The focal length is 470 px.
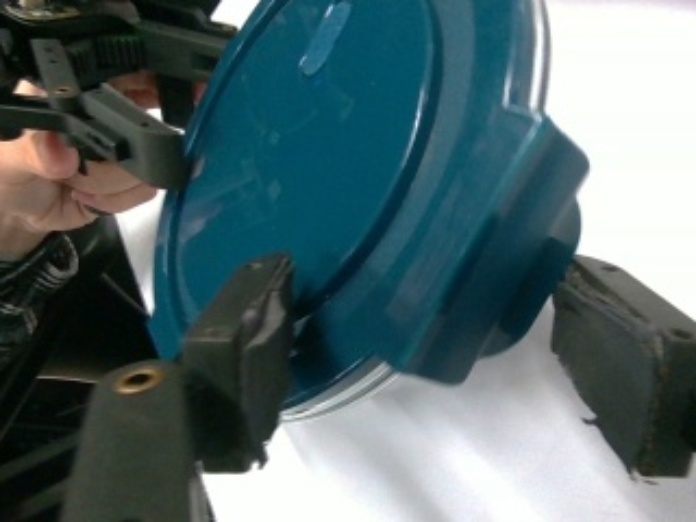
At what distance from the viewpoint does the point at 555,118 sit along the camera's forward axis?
16.0 centimetres

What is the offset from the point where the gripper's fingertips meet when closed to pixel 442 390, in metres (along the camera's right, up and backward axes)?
(0.014, -0.036, -0.043)

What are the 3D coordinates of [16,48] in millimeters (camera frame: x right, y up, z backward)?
(-136, 87, -204)

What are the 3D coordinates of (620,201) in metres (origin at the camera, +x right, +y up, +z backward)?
(0.082, 0.018, -0.135)

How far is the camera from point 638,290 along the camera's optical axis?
0.076m

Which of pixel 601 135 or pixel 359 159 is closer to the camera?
pixel 359 159

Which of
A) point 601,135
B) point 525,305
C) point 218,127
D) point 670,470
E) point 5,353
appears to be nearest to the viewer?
point 670,470

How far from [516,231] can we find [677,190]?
83mm

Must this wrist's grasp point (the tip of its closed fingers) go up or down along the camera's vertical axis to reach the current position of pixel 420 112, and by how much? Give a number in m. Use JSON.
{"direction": "up", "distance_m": 0.035}

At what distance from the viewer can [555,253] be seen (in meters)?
0.086

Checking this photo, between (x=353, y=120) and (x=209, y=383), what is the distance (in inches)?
3.34

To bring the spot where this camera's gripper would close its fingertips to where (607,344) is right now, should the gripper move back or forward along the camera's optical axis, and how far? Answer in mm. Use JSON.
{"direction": "back", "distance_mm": 36}

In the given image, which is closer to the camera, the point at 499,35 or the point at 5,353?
the point at 499,35

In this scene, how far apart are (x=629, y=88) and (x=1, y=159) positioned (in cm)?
26.6

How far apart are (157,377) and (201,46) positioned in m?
0.198

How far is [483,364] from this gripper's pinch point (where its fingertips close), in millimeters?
53

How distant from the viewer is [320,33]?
15.4 centimetres

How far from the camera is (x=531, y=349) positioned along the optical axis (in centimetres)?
13.9

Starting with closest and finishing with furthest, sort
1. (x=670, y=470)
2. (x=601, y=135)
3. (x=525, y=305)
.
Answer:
(x=670, y=470)
(x=525, y=305)
(x=601, y=135)

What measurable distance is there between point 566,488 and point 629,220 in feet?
0.252

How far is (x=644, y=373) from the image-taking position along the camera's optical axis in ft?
0.216

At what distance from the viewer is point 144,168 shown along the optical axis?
0.600ft

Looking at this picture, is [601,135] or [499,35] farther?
[601,135]

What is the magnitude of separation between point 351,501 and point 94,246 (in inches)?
12.90

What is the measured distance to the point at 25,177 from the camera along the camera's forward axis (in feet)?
0.779

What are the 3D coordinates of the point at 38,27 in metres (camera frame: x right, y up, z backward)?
(-0.125, 0.095, -0.200)

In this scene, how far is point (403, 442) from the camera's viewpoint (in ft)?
0.517
